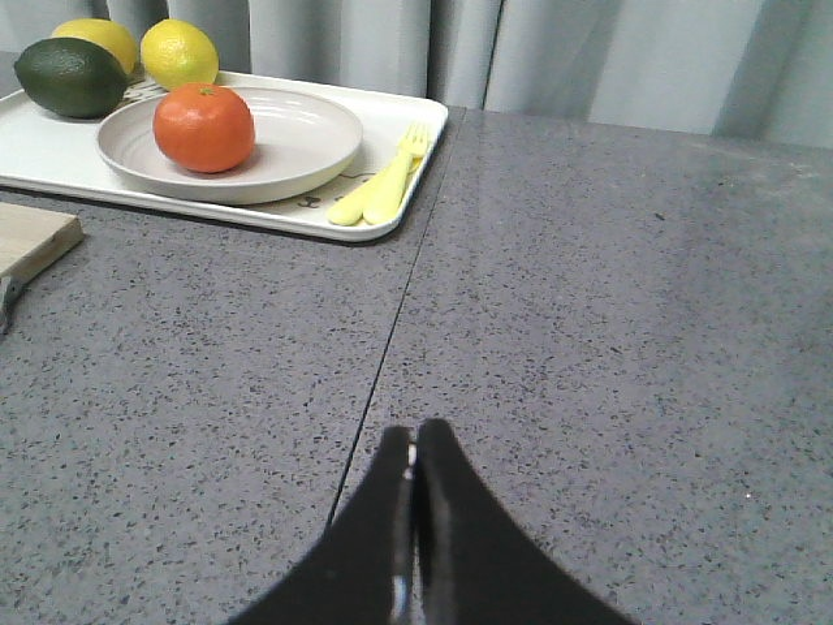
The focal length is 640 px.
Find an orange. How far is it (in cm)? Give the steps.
Position in the image: (203, 123)
Endpoints: (203, 83), (203, 172)
Size in the image = 172 - 83 = 89 px
Real size: about 6.5 cm
Distance from the camera = focal length * real size / size in the image = 640 * 6.5 / 89 = 46.7 cm
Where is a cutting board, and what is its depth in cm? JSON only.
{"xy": [35, 235], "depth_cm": 38.5}
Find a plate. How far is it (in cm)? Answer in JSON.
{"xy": [307, 137], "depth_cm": 55.8}
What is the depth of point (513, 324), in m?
0.37
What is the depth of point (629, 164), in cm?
56.9
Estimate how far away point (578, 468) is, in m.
0.29
